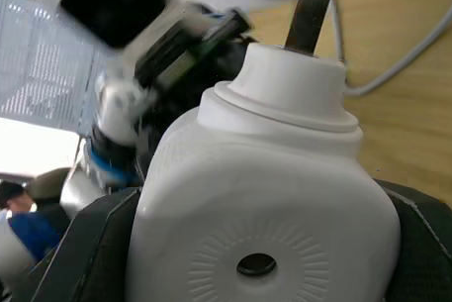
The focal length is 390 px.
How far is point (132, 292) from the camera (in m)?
0.081
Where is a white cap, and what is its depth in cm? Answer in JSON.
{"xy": [282, 85], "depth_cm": 7.6}
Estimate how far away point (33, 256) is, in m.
0.348
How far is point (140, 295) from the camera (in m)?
0.081
